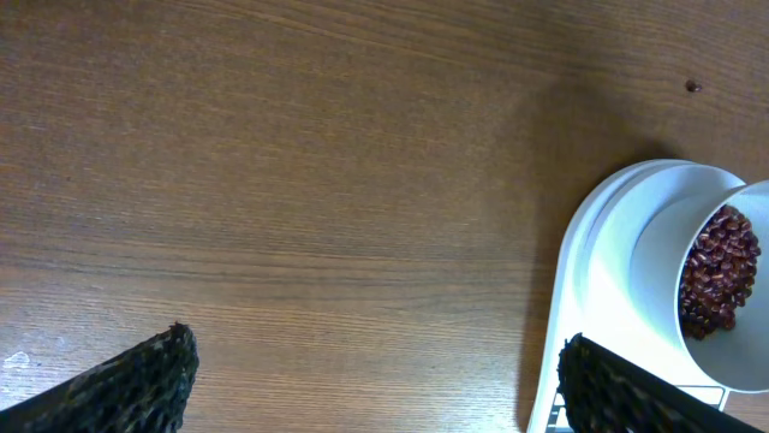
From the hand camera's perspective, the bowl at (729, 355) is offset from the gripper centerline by 11.3 cm down.
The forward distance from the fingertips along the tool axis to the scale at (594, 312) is 13.3 cm.
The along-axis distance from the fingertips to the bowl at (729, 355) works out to 11.0 cm.
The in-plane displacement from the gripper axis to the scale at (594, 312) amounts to 13.9 cm to the right and 9.8 cm down.
